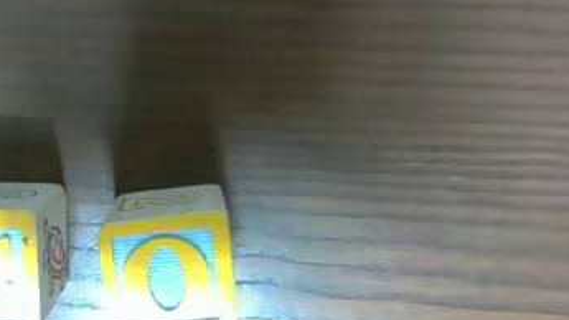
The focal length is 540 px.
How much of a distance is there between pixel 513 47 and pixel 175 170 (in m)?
0.097

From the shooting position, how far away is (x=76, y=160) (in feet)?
0.453

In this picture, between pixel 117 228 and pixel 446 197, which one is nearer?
pixel 117 228

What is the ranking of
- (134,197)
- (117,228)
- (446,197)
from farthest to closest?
(446,197), (134,197), (117,228)

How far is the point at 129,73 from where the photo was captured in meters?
0.137

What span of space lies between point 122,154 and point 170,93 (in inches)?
0.82

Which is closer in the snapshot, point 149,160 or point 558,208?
point 149,160

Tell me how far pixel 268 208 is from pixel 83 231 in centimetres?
5.1

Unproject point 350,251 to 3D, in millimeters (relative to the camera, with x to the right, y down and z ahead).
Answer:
(18, 26, 156)

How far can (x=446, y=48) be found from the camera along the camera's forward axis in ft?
0.496

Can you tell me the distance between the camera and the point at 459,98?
6.06 inches

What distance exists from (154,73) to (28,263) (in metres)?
0.057

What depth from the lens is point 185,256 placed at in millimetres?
117

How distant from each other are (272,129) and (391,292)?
0.195 feet

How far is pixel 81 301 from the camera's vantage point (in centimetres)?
14.4

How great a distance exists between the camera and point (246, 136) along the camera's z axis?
14.5 cm

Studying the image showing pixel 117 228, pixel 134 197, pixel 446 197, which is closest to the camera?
pixel 117 228

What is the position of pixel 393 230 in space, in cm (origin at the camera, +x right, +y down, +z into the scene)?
(3.0, 2.0, 15.7)

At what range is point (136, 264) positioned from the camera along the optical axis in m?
0.115

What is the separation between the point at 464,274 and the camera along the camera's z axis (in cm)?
16.3

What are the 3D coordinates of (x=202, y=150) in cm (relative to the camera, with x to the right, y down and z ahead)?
(-2.3, -0.2, 14.4)

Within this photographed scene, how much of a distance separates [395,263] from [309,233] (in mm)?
27

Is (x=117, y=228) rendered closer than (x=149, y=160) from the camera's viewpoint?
Yes
